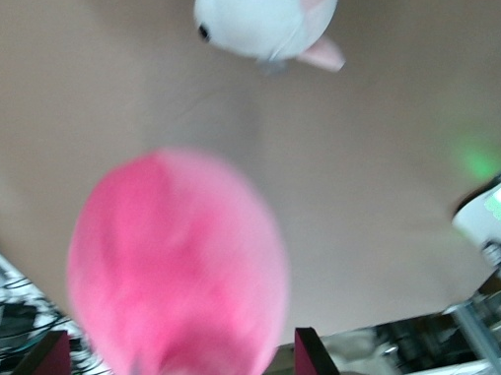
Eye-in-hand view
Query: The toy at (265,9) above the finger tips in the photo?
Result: Yes.
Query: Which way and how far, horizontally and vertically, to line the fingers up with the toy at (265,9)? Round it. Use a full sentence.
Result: The alignment correction needed for the toy at (265,9) in the gripper's own frame is 6 centimetres to the right and 18 centimetres up.
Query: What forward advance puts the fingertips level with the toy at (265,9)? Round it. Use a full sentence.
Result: For the fingertips to be even with the toy at (265,9), the arm must advance 14 centimetres.
